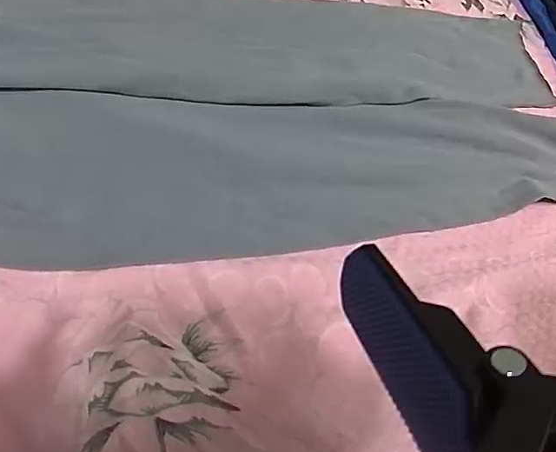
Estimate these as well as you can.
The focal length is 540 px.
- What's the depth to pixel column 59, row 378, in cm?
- Approximately 23.0 centimeters.
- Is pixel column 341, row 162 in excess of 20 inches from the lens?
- No.
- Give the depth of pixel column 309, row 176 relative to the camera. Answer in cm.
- Approximately 34.4 centimeters.
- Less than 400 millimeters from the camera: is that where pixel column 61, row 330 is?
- Yes.
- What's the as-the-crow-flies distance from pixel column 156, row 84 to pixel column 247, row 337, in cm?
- Approximately 18.7 centimeters.
